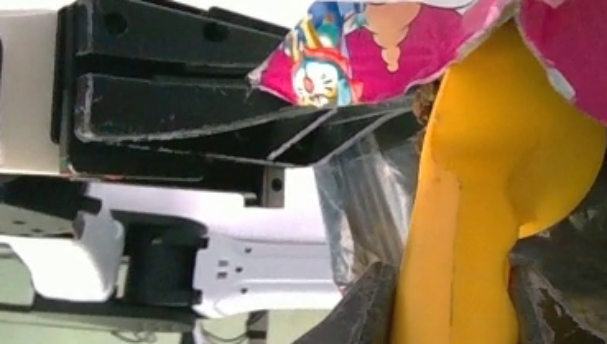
### What's nearer the camera in this picture, pixel column 86, row 292 or pixel column 27, row 50?
pixel column 27, row 50

### What's the distance to pixel column 196, row 254 from the camera position? Roughly is fine.
640 millimeters

### Could you estimate how far pixel column 84, row 160 is from the camera? Roughly is fine.
275 millimeters

### How much extra distance from the camera does pixel column 124, row 173 have compared with pixel column 522, row 45? Roughly is fine.
112 millimeters

### Depth reading at pixel column 142, row 303? Roughly is fine.
625 millimeters

